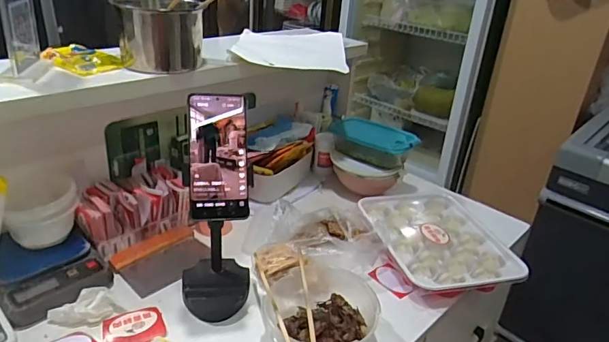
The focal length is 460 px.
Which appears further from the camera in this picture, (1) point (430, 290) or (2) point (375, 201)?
(2) point (375, 201)

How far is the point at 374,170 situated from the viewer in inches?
37.95

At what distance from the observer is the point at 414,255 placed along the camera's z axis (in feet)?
2.610

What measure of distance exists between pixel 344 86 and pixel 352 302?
66.3 cm

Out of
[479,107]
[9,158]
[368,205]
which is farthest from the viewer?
[479,107]

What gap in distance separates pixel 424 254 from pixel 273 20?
5.821ft

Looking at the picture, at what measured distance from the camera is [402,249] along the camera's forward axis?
79.5cm

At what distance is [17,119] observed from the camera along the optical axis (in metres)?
0.700

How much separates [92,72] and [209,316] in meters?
0.419

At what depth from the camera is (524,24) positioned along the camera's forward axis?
1475mm

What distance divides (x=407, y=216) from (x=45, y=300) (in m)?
0.636

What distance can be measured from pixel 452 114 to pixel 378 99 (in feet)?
1.466

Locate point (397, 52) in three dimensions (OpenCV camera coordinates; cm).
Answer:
(43.5, -55.6, 213.6)

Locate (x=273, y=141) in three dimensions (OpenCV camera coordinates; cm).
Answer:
(-6.5, -6.3, 96.5)

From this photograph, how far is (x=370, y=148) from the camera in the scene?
3.138 ft

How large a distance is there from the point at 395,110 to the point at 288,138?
108.2 centimetres

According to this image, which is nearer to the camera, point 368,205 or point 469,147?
point 368,205

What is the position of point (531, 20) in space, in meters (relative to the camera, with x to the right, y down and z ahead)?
(0.720, -0.480, 1.453)

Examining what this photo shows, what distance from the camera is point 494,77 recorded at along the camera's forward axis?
1618mm

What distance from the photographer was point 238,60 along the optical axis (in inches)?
33.95

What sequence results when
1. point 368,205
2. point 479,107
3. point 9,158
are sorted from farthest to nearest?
point 479,107, point 368,205, point 9,158

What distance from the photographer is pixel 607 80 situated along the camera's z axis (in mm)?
1493

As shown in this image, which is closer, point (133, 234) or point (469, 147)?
point (133, 234)
